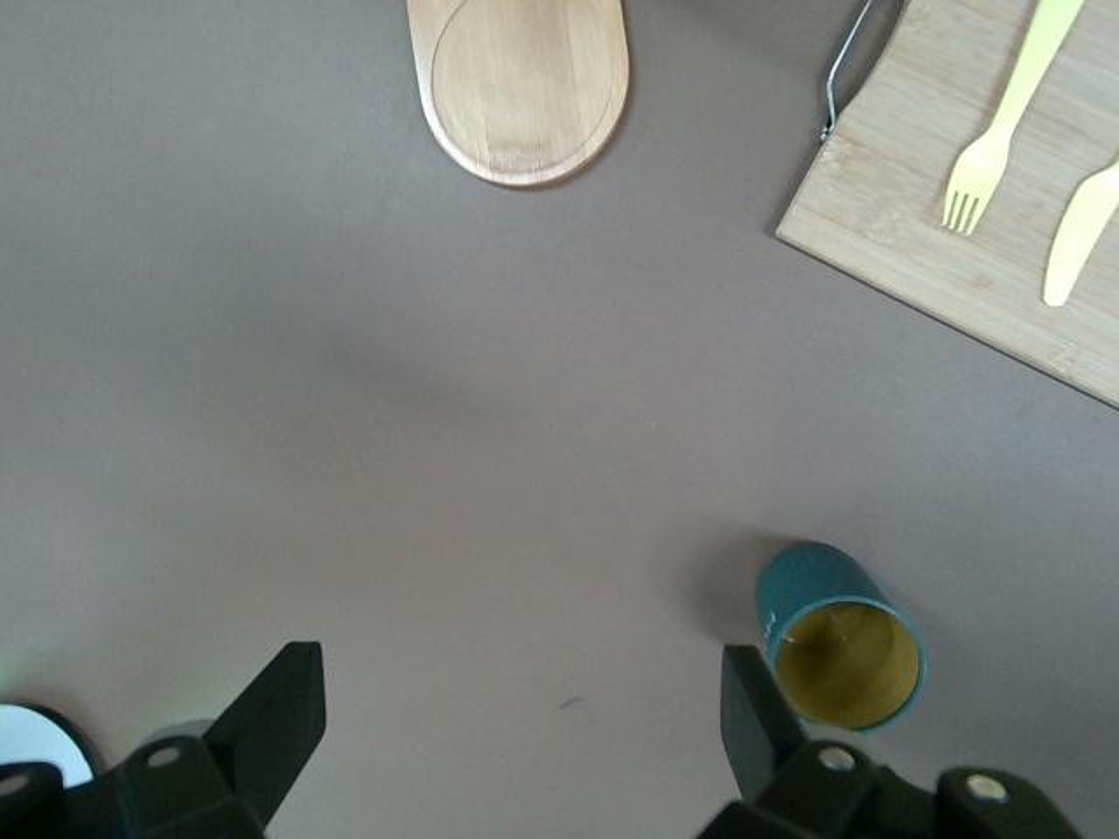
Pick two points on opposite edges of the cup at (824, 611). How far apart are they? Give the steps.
Physical size ≈ 11.5 cm
Endpoints: (792, 547), (880, 724)
Size in pixels = √((880 − 792)² + (724 − 547)²) = 198 px
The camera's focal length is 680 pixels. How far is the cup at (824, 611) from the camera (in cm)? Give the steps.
Depth = focal length × physical size / size in pixels = 680 × 11.5 / 198 = 39.5 cm
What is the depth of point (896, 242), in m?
0.406
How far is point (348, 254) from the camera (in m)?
0.479
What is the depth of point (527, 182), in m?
0.443
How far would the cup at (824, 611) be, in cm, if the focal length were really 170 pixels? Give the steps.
Depth = focal length × physical size / size in pixels = 170 × 11.5 / 198 = 9.9 cm
